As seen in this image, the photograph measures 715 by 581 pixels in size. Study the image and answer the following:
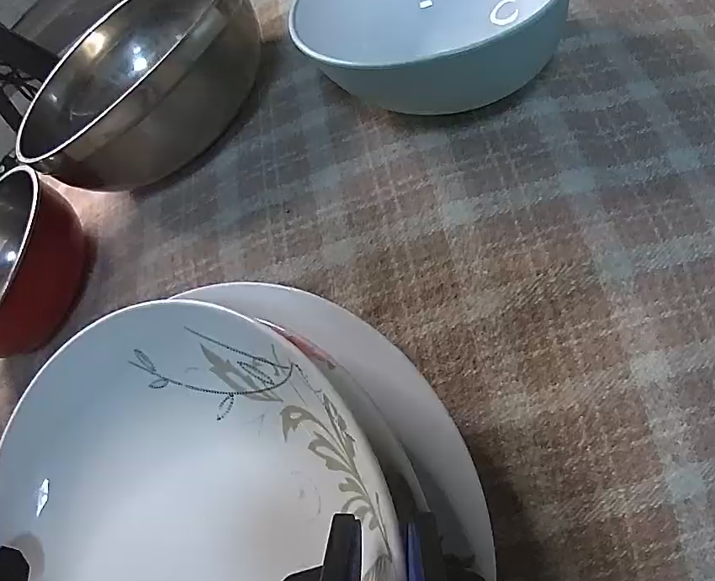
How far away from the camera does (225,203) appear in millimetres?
249

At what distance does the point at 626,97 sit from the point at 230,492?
0.225 m

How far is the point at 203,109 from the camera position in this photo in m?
0.227

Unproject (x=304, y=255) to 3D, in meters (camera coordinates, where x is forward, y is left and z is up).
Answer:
(0.220, 0.022, 0.015)

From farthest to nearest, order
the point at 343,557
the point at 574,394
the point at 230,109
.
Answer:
the point at 230,109
the point at 574,394
the point at 343,557

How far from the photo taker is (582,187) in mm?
189

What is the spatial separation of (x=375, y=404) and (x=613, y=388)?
80mm

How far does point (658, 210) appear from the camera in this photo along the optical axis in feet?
0.572

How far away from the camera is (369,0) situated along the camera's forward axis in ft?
0.702

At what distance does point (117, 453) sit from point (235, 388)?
0.061 meters

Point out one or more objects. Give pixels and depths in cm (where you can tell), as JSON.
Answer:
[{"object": "red bowl", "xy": [9, 264]}, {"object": "steel bowl", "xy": [144, 79], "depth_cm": 19.2}, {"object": "pale blue bowl", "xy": [437, 11], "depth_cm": 21.2}]

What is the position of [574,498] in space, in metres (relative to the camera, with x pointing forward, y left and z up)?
(0.147, -0.070, -0.064)

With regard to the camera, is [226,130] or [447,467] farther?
[226,130]

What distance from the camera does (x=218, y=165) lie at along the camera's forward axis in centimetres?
26.2

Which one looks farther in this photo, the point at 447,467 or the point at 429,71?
the point at 429,71

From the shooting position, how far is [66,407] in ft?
0.570

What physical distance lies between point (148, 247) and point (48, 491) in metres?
0.135

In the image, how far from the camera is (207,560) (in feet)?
0.497
